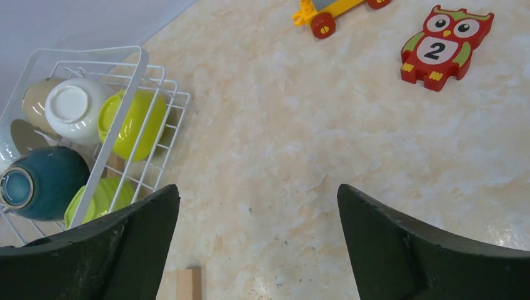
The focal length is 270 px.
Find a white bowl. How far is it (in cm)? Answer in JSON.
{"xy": [76, 99], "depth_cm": 40.9}
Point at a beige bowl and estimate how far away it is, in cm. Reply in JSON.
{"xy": [37, 92], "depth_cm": 45.7}
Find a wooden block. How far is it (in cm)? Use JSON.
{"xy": [188, 276], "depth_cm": 30.7}
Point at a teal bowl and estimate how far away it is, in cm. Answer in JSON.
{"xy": [43, 179], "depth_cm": 38.5}
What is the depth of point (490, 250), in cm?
6.4
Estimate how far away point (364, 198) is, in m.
0.12
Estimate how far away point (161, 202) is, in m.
0.12
